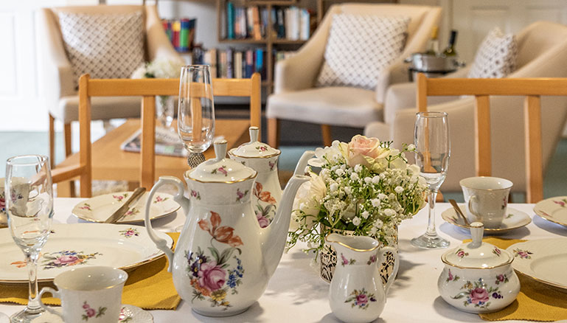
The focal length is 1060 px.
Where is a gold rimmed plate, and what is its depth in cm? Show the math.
Position in the image: (133, 212)
Edge pixels: (73, 209), (180, 206)
Size in the image = sqrt((180 - 73)^2 + (209 - 206)^2) = 107 px
True size: about 19.3 cm
Depth = focal length * true size / size in the image = 1060 * 19.3 / 107 = 191.2 cm
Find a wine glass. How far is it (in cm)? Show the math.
Position in the image: (432, 167)
Edge pixels: (430, 248), (432, 112)
Size in the image = sqrt((432 - 430)^2 + (248 - 112)^2) = 136 px
True size: about 21.6 cm
Depth = focal length * true size / size in the image = 1060 * 21.6 / 136 = 168.4 cm
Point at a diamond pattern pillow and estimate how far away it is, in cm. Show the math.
Position in the image: (361, 49)
Edge pixels: (316, 82), (405, 17)
Size in the image = sqrt((405 - 316)^2 + (82 - 17)^2) = 110 px
True size: about 48.6 cm
Depth = focal length * true size / size in the image = 1060 * 48.6 / 110 = 468.3 cm
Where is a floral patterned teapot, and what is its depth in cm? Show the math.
Position in the image: (223, 236)
Edge pixels: (220, 315), (225, 140)
Size in the image = sqrt((225 - 220)^2 + (315 - 140)^2) = 175 px
True size: about 23.8 cm
Depth = focal length * true size / size in the image = 1060 * 23.8 / 175 = 144.2 cm
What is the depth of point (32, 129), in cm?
582.9
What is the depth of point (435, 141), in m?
1.678
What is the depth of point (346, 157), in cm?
157.0
